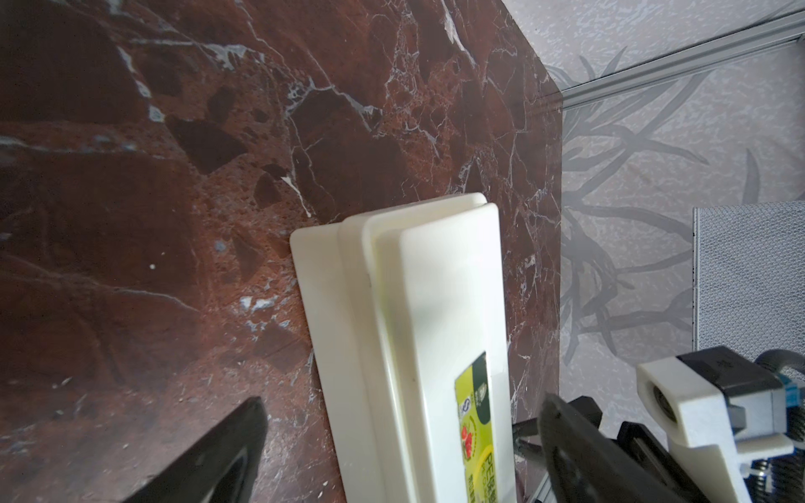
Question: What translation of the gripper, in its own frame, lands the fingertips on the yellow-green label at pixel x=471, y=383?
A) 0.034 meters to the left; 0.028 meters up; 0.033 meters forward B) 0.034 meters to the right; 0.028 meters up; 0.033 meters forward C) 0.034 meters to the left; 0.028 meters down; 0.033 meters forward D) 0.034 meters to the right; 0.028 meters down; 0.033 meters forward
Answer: D

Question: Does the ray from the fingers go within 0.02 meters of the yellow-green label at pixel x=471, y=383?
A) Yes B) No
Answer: B

